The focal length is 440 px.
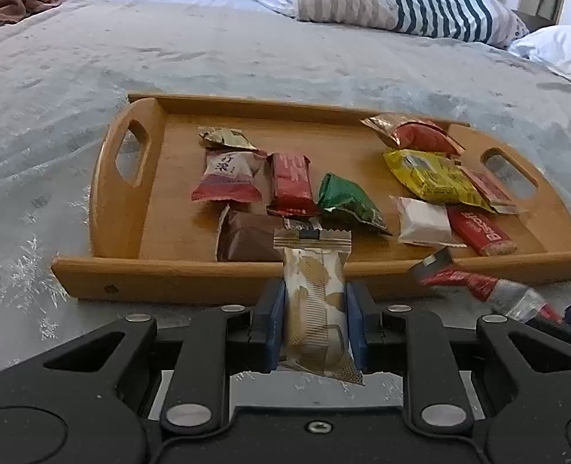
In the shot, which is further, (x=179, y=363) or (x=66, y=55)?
(x=66, y=55)

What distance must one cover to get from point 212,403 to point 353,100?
49.7 centimetres

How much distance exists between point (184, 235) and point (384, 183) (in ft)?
0.577

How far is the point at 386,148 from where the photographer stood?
413 mm

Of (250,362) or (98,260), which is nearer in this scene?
(250,362)

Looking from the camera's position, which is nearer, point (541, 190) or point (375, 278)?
point (375, 278)

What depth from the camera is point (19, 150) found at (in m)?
0.303

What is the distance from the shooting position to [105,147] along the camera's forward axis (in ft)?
0.893

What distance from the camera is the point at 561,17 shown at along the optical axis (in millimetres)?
1434

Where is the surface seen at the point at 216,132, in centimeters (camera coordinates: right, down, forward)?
(-5.8, -8.2, 35.3)

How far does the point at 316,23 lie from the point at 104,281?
1.089 meters

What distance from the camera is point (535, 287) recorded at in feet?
0.893

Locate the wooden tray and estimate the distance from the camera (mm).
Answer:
(234,284), 222 mm

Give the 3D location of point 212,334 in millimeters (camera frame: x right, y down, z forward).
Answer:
(-16, 22, 93)

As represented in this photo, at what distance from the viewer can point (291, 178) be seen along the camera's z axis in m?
0.305

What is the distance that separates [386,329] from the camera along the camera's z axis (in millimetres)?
103

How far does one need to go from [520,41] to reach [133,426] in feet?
5.023

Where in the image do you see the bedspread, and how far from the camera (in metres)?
(2,120), 0.358 metres

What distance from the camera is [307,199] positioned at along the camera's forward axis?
0.289 meters
